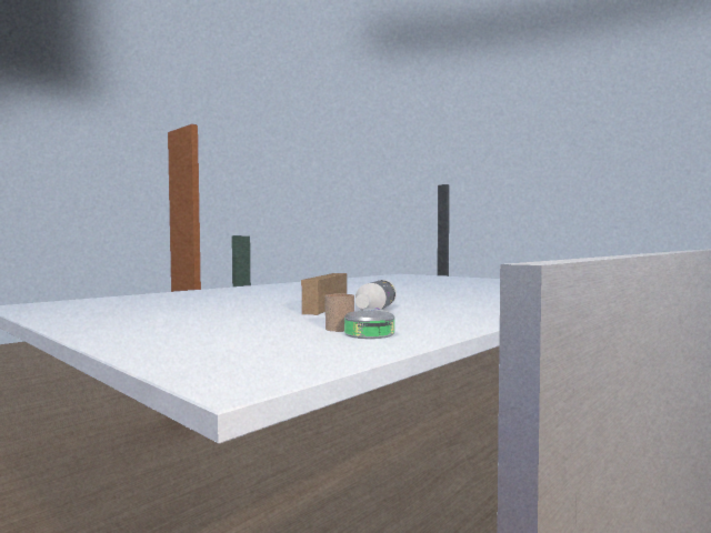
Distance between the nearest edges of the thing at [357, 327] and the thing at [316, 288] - 19.9 cm
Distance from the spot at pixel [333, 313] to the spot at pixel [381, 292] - 22.7 cm
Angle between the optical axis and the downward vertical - 87 degrees
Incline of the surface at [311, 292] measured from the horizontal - 90 degrees
